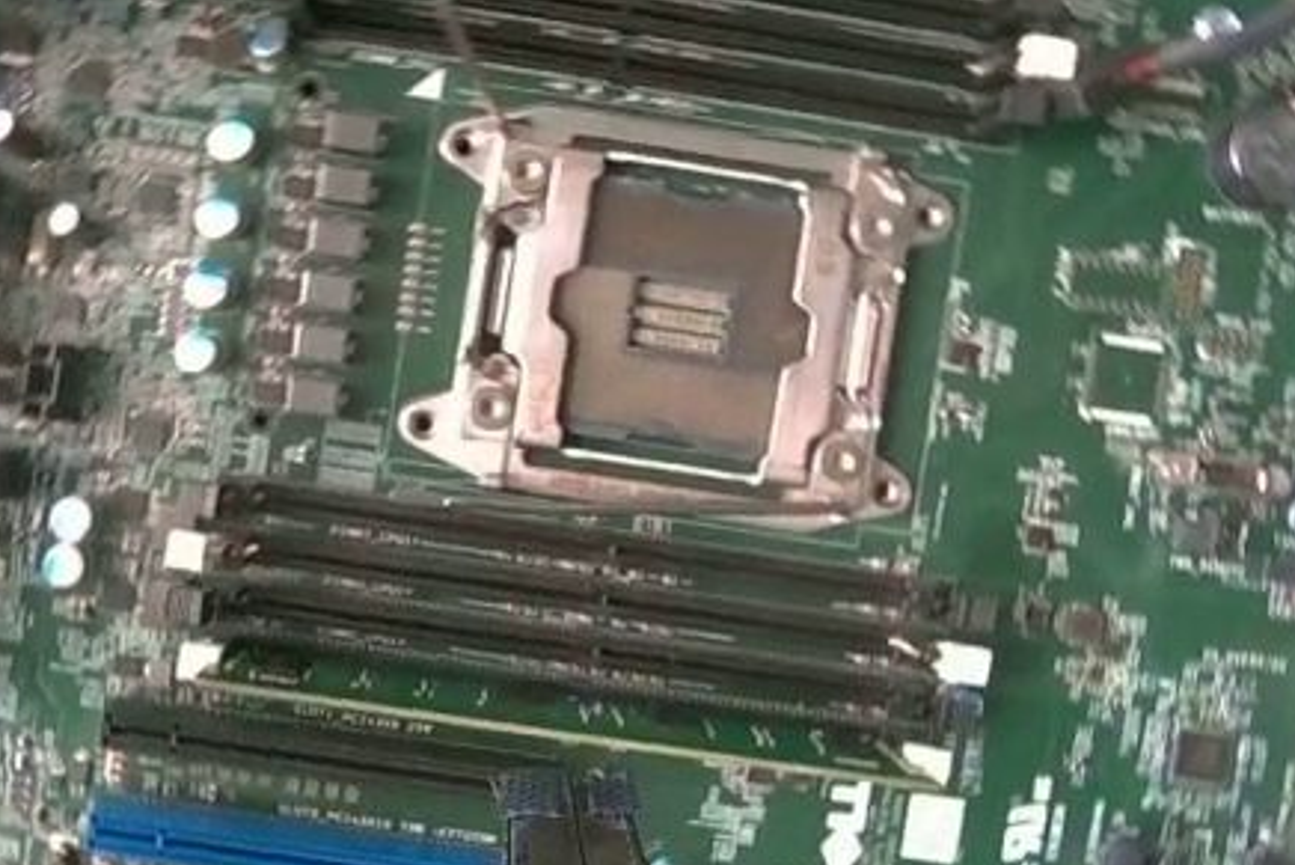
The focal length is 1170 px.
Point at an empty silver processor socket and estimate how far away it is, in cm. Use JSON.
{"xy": [675, 301], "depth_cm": 23.3}
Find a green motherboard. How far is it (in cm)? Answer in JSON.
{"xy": [1177, 402], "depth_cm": 23.5}
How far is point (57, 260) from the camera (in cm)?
23.1
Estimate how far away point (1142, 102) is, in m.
0.234
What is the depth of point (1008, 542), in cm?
23.6
